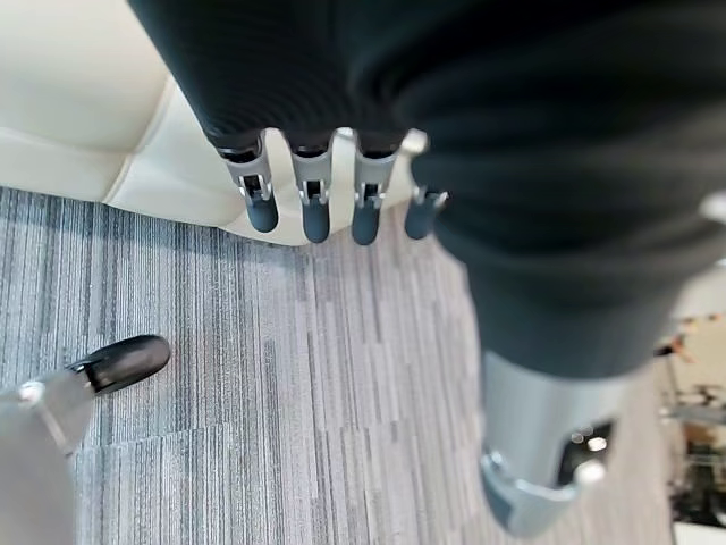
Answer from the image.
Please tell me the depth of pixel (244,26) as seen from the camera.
About 59 mm
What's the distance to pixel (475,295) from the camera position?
About 69 mm
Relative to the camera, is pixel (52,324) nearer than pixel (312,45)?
No
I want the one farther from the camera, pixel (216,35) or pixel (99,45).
Pixel (99,45)
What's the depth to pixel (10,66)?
About 251 mm
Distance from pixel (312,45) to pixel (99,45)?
About 313 mm
